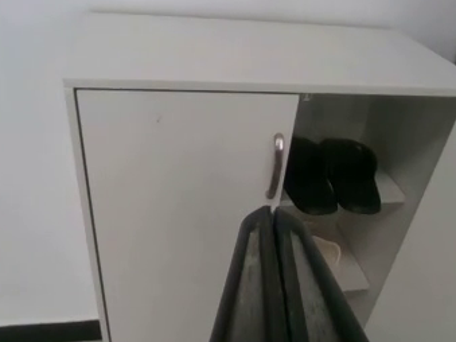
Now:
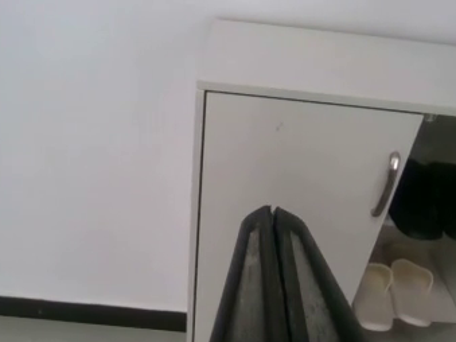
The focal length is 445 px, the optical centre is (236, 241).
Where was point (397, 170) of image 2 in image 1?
[283, 150]
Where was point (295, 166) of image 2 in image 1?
[183, 157]
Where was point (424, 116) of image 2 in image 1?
[300, 96]
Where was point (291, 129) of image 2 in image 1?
[172, 121]
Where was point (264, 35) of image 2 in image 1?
[139, 26]
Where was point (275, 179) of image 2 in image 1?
[164, 173]
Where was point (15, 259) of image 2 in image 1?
out of view
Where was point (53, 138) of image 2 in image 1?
out of view
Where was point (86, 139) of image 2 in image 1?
out of view
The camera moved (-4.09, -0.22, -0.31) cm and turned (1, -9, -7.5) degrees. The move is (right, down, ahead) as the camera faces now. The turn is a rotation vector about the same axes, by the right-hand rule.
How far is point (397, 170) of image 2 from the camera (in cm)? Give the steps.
Same point in image 1: (283, 150)
Lens distortion: small
Corrected for the turn = (283, 150) rotated by (-1, 9, 7.5) degrees = (366, 167)
Parallax in x = 366 − 397 = -31 px
Pixels from centre = 366 − 236 = 130 px
Depth = (focal length × move right − pixels from centre × move ahead) ÷ parallax = (445 × (-4.09) − 130 × (-0.31)) ÷ (-31) = (-1820.05 − (-40.3)) ÷ (-31) = -1779.75 ÷ (-31) = 57.4 cm
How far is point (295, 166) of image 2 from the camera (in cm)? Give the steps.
Same point in image 1: (183, 157)
Lens distortion: small
Corrected for the turn = (183, 157) rotated by (-1, 9, 7.5) degrees = (264, 164)
Parallax in x = 264 − 295 = -31 px
Pixels from centre = 264 − 236 = 28 px
Depth = (focal length × move right − pixels from centre × move ahead) ÷ parallax = (445 × (-4.09) − 28 × (-0.31)) ÷ (-31) = (-1820.05 − (-8.68)) ÷ (-31) = -1811.37 ÷ (-31) = 58.4 cm
